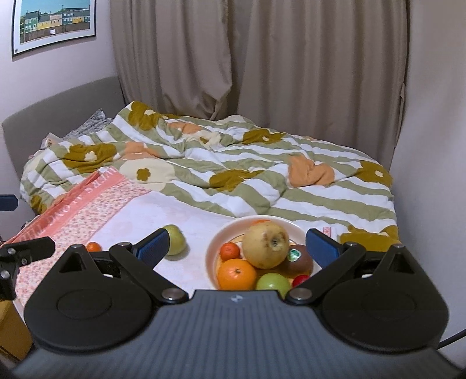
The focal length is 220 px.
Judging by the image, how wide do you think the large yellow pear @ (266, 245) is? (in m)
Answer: Roughly 0.070 m.
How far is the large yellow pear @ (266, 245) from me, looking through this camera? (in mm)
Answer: Roughly 285 mm.
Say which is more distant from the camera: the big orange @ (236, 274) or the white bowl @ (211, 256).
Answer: The white bowl.
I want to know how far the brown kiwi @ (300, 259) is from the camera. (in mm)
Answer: Roughly 311 mm.
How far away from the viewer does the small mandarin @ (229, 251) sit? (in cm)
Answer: Roughly 34.1 cm.
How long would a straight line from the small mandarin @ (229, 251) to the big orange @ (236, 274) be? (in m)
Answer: Roughly 0.057 m.
